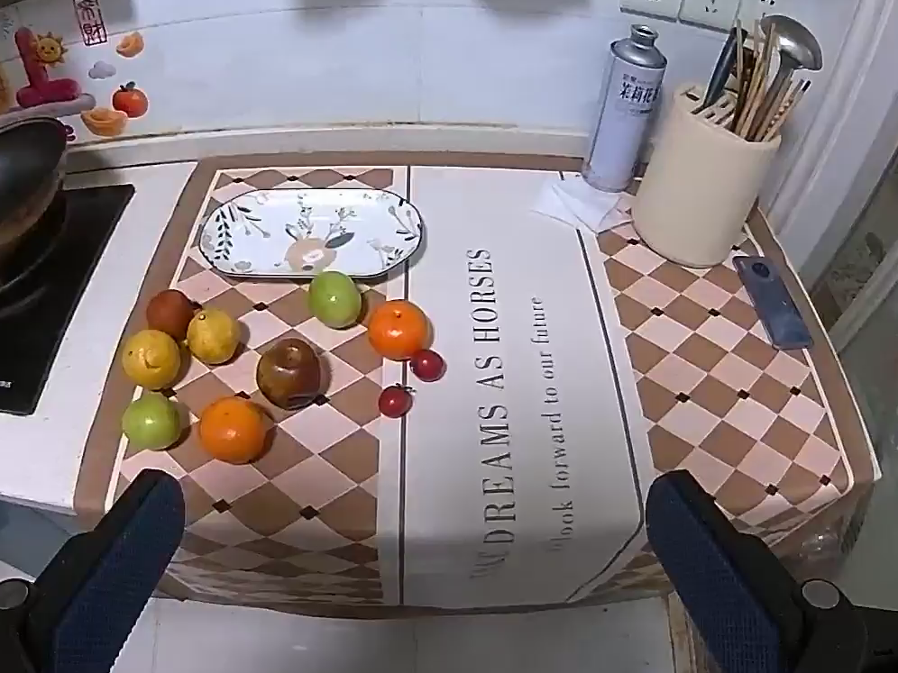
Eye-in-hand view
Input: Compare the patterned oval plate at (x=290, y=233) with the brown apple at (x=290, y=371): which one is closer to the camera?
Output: brown apple
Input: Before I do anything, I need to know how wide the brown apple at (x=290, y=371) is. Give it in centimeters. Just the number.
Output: 6.5
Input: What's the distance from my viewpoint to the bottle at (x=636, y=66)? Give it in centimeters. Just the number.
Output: 62.3
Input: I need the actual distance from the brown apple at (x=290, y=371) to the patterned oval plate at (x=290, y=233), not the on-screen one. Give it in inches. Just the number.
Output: 9.6
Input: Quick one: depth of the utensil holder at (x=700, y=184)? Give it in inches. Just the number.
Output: 23.5
